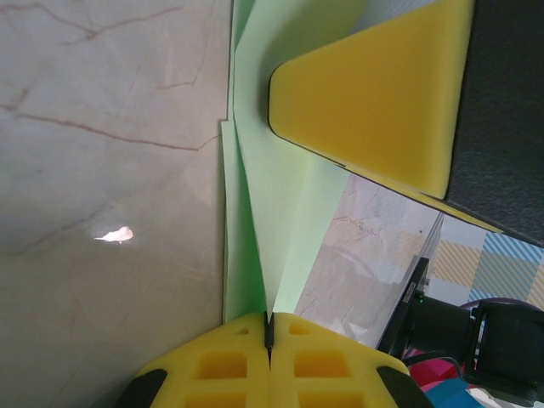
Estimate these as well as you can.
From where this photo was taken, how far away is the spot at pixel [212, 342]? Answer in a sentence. In this image, the depth of the spot at pixel [212, 342] is roughly 7.3 cm.
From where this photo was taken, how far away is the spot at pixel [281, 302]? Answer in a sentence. In this image, the depth of the spot at pixel [281, 302] is roughly 11.1 cm.
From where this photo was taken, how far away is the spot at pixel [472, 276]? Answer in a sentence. In this image, the depth of the spot at pixel [472, 276] is roughly 63.3 cm.
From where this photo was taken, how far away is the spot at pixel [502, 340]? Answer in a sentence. In this image, the depth of the spot at pixel [502, 340] is roughly 31.7 cm.
